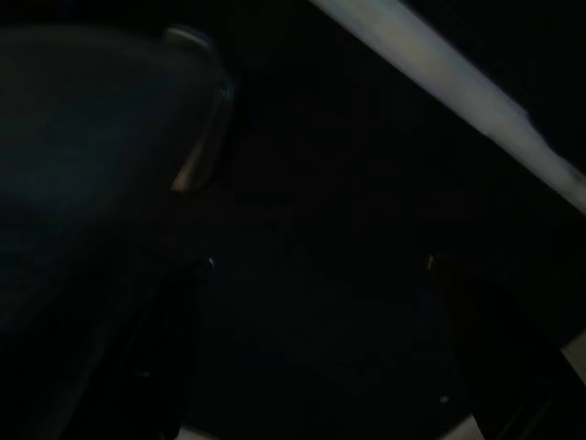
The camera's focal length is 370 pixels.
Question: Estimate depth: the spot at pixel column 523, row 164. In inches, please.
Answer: 20

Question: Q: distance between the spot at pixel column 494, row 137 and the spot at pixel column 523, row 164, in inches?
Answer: 2

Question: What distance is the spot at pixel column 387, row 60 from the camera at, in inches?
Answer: 18

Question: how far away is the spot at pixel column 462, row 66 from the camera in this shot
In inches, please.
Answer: 18

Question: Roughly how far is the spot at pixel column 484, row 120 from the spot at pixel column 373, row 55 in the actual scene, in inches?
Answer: 7

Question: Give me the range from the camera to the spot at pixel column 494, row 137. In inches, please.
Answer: 19

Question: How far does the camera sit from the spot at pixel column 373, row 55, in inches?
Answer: 18

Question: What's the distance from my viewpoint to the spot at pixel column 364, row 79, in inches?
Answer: 18

